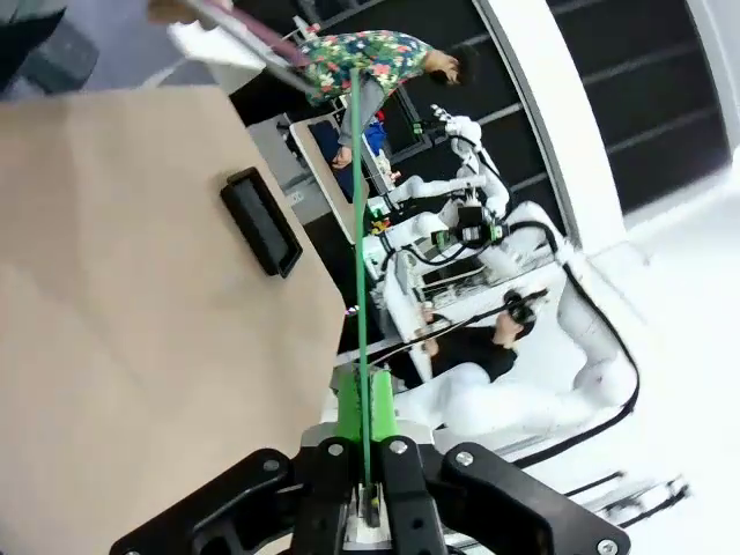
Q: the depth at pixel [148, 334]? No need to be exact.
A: 38 cm
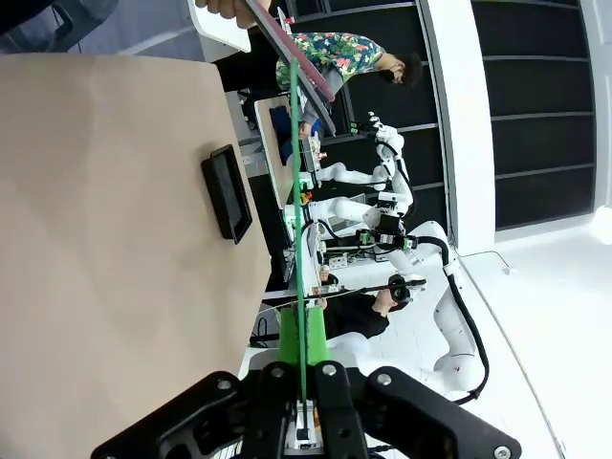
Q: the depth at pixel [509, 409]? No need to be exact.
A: 230 cm
